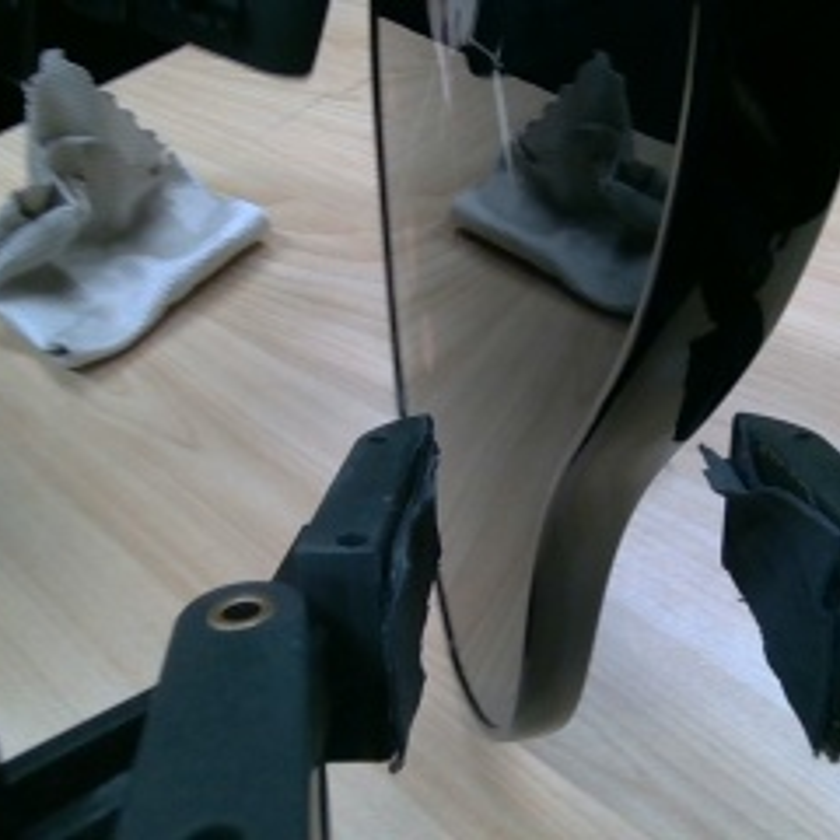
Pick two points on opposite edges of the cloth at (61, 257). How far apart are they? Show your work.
True size ≈ 10.3 cm
Edge pixels: (10, 323), (156, 139)
Size in the image = √((156 - 10)² + (323 - 139)²) = 235 px
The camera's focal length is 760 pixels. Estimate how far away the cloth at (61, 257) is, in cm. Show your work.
Depth = focal length × true size / size in the image = 760 × 10.3 / 235 = 33.3 cm
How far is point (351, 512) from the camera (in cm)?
7.8
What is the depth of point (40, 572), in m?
0.248
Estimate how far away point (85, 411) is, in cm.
29.6
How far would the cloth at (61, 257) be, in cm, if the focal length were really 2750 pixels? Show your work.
Depth = focal length × true size / size in the image = 2750 × 10.3 / 235 = 120.5 cm
